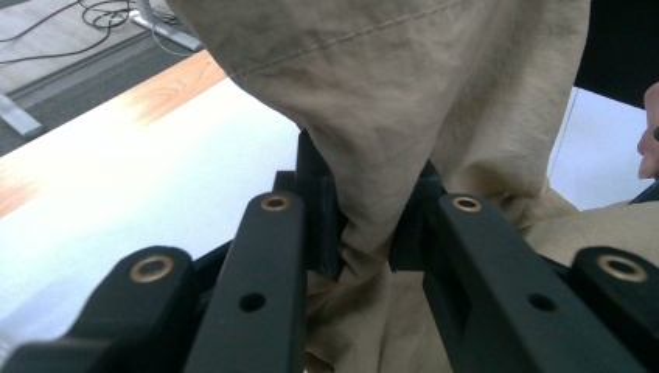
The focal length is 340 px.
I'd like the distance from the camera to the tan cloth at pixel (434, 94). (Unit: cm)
About 8 cm.
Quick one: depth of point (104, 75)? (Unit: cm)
About 147 cm.
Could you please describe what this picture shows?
A black gripper is pinching a piece of tan fabric above a white surface with a wooden edge, with some cables visible on the floor in the background.
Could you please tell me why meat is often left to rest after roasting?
Resting lets the juices settle back through the meat, so less is lost when it is carved.
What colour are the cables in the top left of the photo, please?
Black
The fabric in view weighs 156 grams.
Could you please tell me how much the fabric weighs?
The fabric weighs 156 grams.
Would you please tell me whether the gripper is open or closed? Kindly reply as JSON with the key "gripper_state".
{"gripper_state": "closed"}
